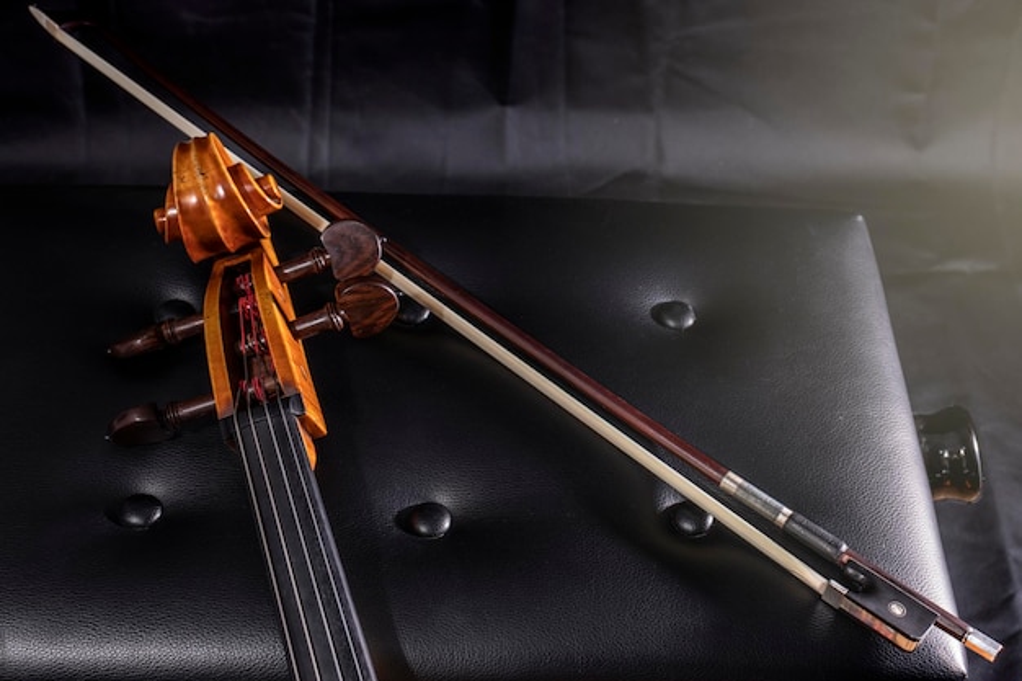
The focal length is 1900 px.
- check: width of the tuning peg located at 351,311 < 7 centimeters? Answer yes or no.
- Yes.
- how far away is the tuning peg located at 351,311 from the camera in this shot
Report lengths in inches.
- About 40.3 inches.
